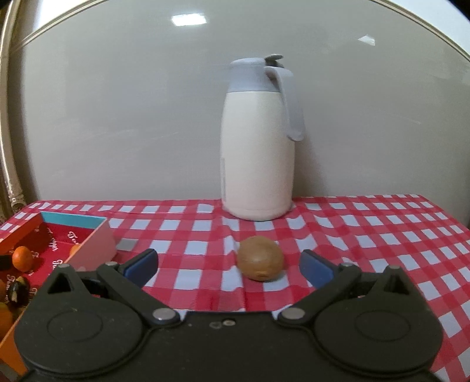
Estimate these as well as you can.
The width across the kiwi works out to 5.3 centimeters.
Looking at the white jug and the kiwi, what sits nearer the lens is the kiwi.
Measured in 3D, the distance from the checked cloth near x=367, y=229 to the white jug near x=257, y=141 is 23.3 centimeters.
